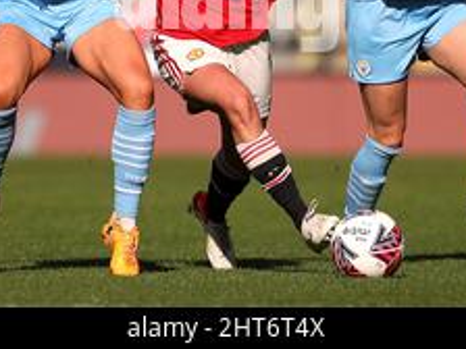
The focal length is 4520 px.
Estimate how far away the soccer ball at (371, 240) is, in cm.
1795.3
